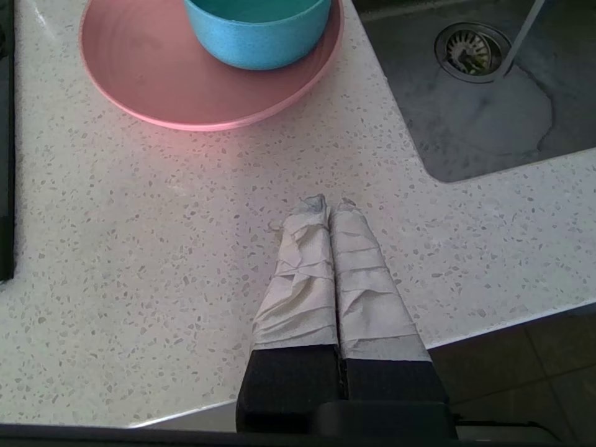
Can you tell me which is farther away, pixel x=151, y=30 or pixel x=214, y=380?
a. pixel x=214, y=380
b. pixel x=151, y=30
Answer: b
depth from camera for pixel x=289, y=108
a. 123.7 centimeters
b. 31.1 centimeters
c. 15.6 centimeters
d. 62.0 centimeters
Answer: b
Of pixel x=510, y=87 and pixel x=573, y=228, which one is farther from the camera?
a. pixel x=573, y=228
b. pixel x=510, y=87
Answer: b
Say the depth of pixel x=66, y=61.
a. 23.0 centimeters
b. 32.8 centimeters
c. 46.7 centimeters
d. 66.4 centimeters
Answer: b
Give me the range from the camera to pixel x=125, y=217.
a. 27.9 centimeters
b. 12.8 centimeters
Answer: a
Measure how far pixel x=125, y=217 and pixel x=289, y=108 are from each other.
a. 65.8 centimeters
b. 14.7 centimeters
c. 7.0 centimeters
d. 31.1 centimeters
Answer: b
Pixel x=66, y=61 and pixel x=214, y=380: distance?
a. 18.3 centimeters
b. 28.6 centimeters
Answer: b
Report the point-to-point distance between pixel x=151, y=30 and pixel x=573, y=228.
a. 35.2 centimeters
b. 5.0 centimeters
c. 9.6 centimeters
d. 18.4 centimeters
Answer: a
